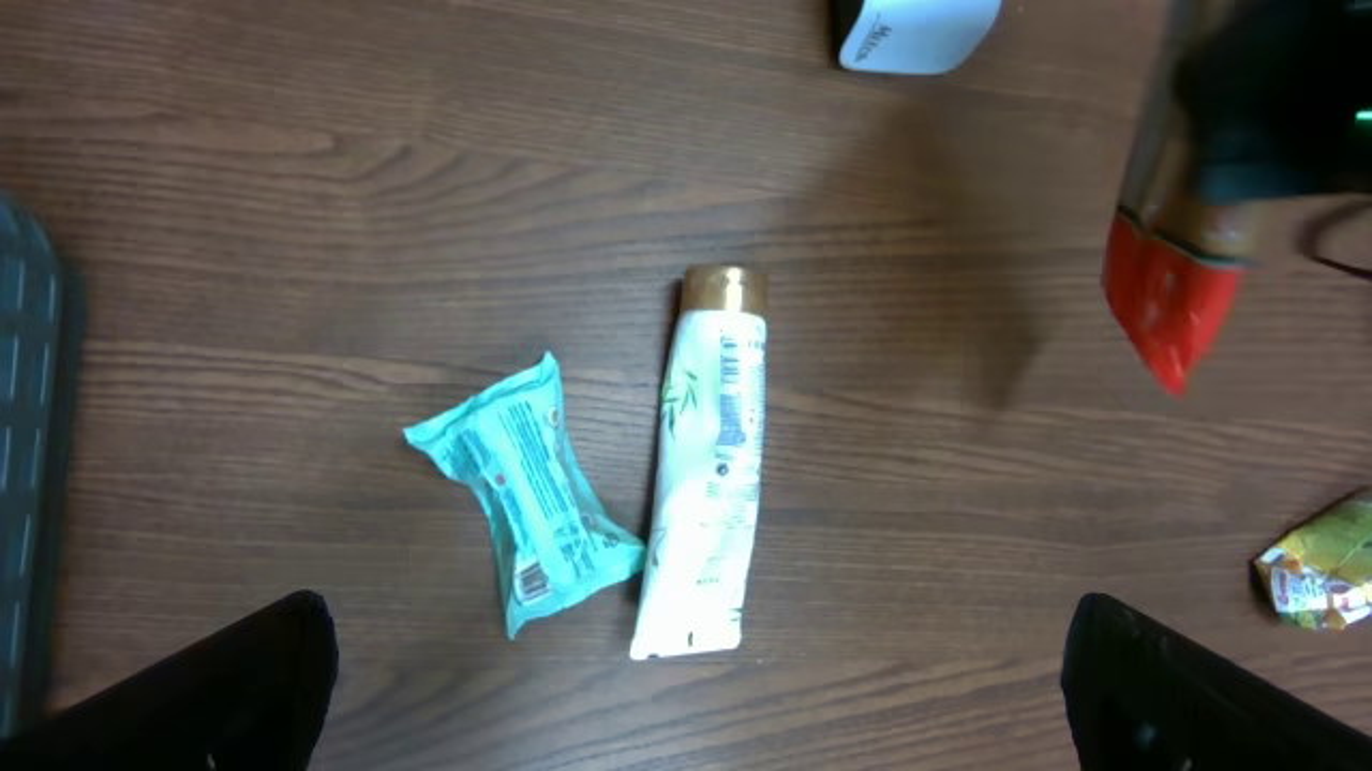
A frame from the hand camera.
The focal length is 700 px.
How much jaw opening does the white tube @ (717, 367) require in cm? -> 5.4
From the image, estimate how long the white tube @ (717, 367) really is. I need it in cm. -> 20.9
What's the depth to the green packet @ (498, 442) in cm? -> 35.1
